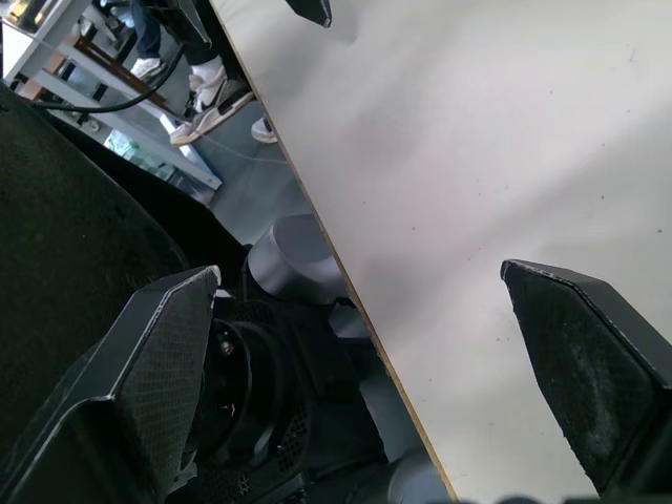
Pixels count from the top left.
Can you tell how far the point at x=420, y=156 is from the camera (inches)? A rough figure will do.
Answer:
Seen from the camera, the point at x=420, y=156 lies at a depth of 7 in.
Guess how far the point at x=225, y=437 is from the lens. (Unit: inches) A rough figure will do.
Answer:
The estimated depth of the point at x=225, y=437 from the camera is 9 in.
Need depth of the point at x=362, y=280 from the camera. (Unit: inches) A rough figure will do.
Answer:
Seen from the camera, the point at x=362, y=280 lies at a depth of 7 in.
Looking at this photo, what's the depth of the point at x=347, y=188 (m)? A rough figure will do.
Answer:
Measured from the camera, the point at x=347, y=188 is 0.21 m away.
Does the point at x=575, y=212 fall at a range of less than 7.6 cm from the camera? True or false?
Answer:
False
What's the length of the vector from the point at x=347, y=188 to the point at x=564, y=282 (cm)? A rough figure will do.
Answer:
distance from the point at x=347, y=188 to the point at x=564, y=282 is roughly 14 cm
